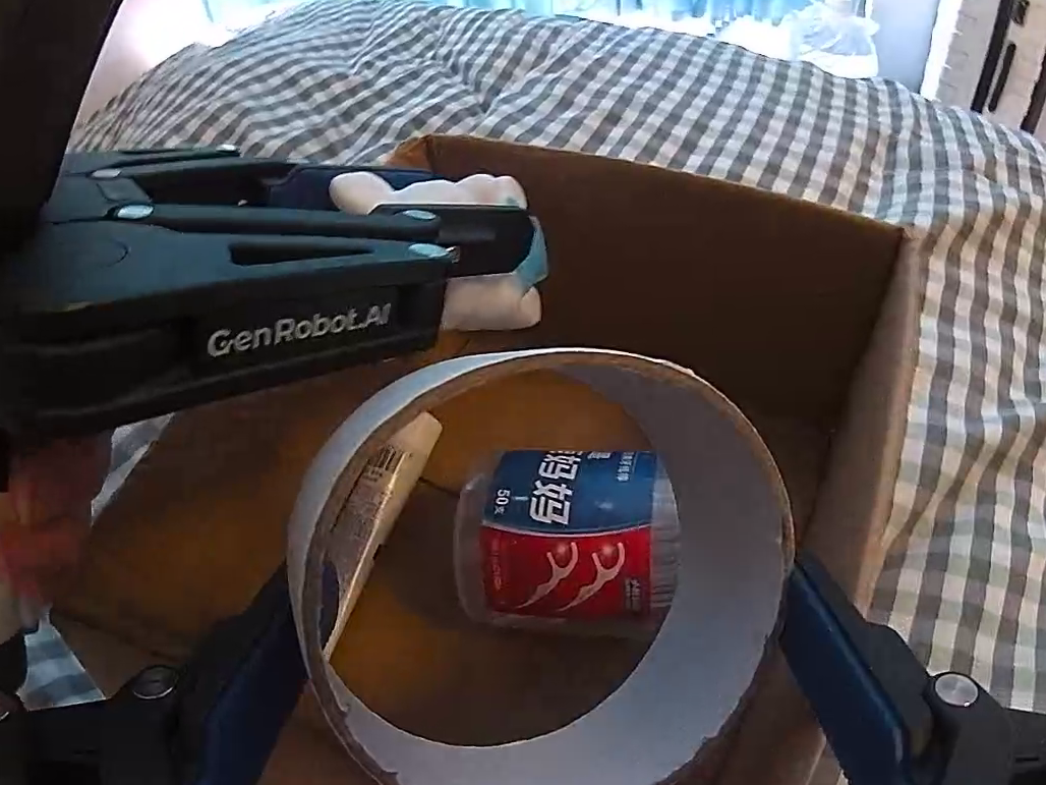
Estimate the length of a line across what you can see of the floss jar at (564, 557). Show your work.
Physical span ≈ 5.7 cm
Edges: (564, 632), (566, 450)
Span in the image = √((566 - 564)² + (632 - 450)²) = 182 px
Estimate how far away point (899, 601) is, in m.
0.205
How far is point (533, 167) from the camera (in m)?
0.215
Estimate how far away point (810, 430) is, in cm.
24.6
